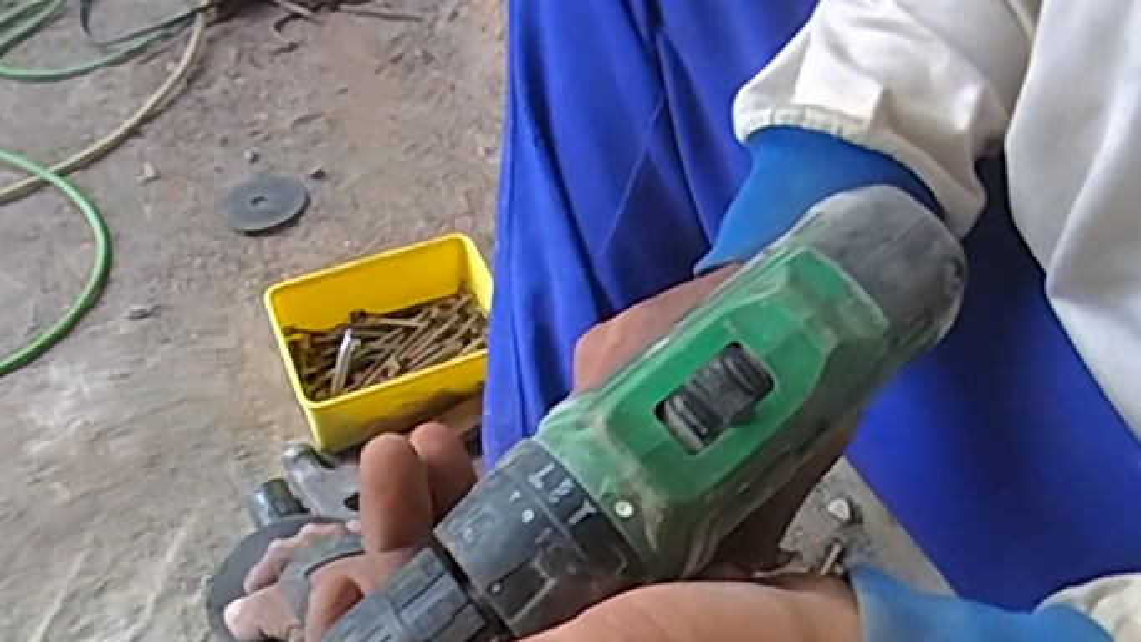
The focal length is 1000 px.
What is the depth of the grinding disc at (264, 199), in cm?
87.7
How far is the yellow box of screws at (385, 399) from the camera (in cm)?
72.8
